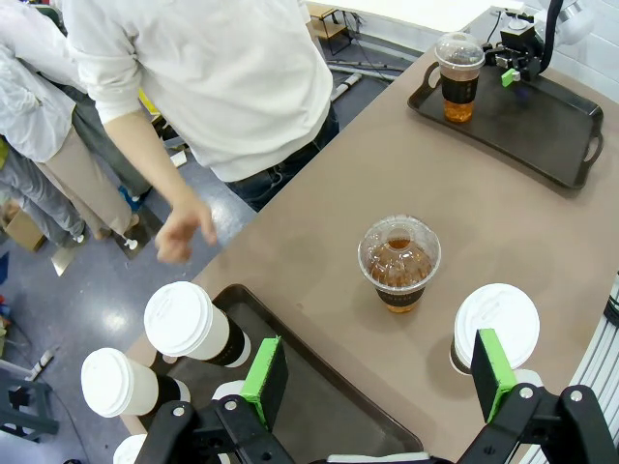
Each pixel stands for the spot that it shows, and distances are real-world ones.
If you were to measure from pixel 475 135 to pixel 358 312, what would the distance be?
39.5 cm

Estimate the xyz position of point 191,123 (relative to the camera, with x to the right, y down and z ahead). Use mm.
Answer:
(-217, -210, 600)

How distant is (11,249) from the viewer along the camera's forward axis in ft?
7.598

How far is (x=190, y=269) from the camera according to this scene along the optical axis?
1.717 metres

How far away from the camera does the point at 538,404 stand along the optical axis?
0.260ft

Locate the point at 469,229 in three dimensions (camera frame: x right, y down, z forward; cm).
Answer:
(25.8, -1.2, 52.6)

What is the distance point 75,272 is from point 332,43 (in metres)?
2.505

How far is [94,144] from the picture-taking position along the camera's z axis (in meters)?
1.592

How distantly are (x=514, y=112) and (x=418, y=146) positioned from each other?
0.238 m

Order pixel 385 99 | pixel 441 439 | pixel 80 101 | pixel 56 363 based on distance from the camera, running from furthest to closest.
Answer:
pixel 56 363
pixel 80 101
pixel 385 99
pixel 441 439

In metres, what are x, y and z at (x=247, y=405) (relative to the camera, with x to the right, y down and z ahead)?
(-0.019, 0.050, 0.096)

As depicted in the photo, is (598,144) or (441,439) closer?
(441,439)

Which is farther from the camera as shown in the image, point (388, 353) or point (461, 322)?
point (388, 353)

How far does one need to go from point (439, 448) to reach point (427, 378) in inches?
4.00

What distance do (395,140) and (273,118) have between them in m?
0.238

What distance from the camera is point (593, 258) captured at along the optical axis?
0.442 m

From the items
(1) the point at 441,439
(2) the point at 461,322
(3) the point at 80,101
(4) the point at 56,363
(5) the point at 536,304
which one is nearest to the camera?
(2) the point at 461,322

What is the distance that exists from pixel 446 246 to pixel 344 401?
280mm

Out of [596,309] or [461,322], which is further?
[596,309]

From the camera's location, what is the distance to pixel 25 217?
77.14 inches

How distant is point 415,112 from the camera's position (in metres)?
0.673

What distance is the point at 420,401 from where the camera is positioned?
16.74 inches

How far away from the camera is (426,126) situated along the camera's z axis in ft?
2.134
